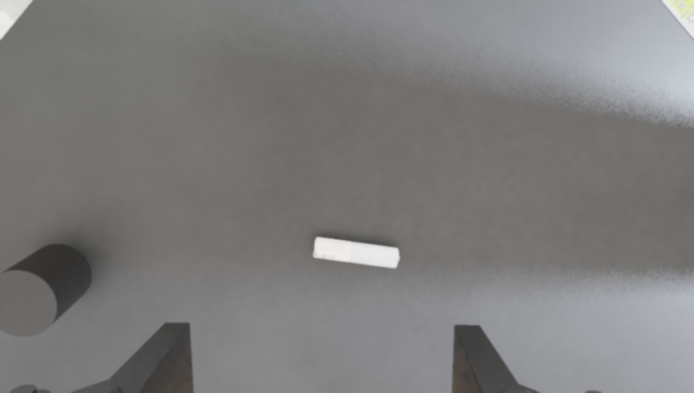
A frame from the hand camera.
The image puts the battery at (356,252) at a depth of 292 mm.
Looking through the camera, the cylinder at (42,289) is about 260 mm away.
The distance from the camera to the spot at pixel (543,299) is 313 mm.
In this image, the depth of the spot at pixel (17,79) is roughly 277 mm.
